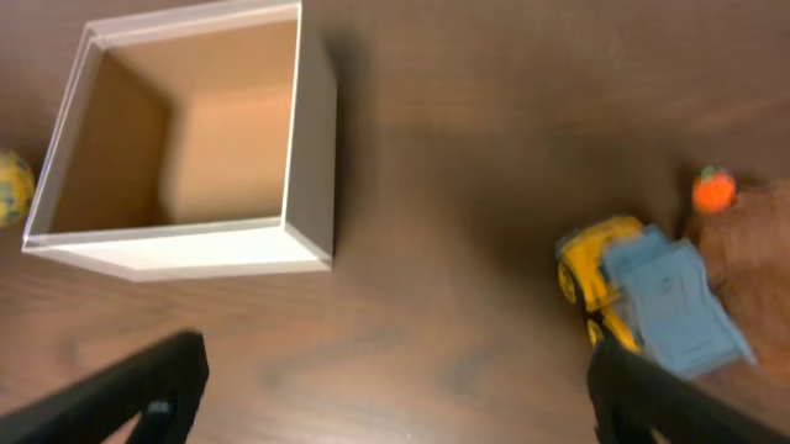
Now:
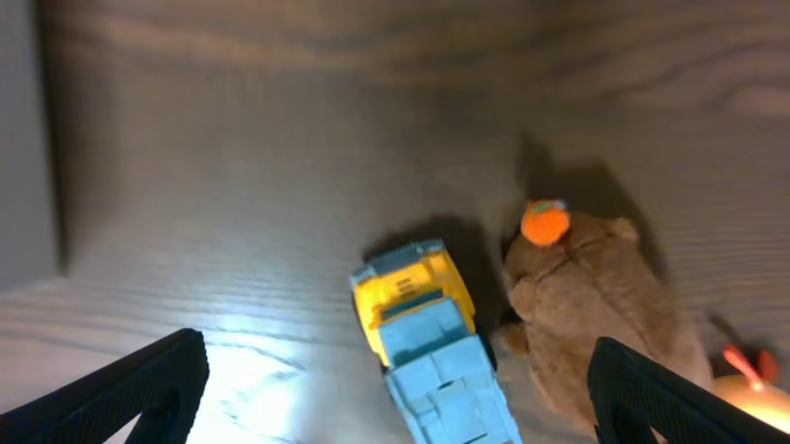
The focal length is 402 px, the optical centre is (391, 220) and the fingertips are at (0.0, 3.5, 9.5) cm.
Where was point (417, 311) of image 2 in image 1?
[630, 243]
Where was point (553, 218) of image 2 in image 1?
[720, 188]
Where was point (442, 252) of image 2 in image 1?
[631, 221]
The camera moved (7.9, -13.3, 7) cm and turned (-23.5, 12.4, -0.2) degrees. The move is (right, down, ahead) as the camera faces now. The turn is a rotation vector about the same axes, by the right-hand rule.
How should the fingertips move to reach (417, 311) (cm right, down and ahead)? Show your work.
Same point in image 1: (630, 243)
Lens distortion: small
Corrected for the turn = (630, 243) rotated by (23.5, -12.4, 0.2) degrees = (534, 78)
Disparity in y = 78 - 311 = -233 px
Pixels from centre = 78 - 220 = -142 px
Depth = (focal length * move down - pixels from centre * move ahead) / disparity = (402 * (-13.3) - (-142) * 7) / (-233) = (-5346.6 - (-994)) / (-233) = -4352.6 / (-233) = 18.7 cm
Right of the camera = (x - centre x) * depth / focal length = (417 - 391) * 18.7 / 402 = 1.2 cm
Down from the camera = (y - centre y) * depth / focal length = (311 - 220) * 18.7 / 402 = 4.2 cm
From the fingertips = (right, down, depth) - fingertips = (1.2, 4.2, 18.7) - (0.0, 3.5, 9.5) = (1.2, 0.7, 9.2) cm
Between the fingers? no
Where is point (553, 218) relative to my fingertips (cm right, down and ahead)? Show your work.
Same point in image 1: (720, 188)
Lens distortion: small
Corrected for the turn = (720, 188) rotated by (23.5, -12.4, 0.2) degrees = (622, 25)
Disparity in y = 25 - 218 = -193 px
Pixels from centre = 25 - 220 = -195 px
Depth = (focal length * move down - pixels from centre * move ahead) / disparity = (402 * (-13.3) - (-195) * 7) / (-193) = (-5346.6 - (-1365)) / (-193) = -3981.6 / (-193) = 20.6 cm
Right of the camera = (x - centre x) * depth / focal length = (553 - 391) * 20.6 / 402 = 8.3 cm
Down from the camera = (y - centre y) * depth / focal length = (218 - 220) * 20.6 / 402 = -0.1 cm
From the fingertips = (right, down, depth) - fingertips = (8.3, -0.1, 20.6) - (0.0, 3.5, 9.5) = (8.3, -3.6, 11.1) cm
Between the fingers? no
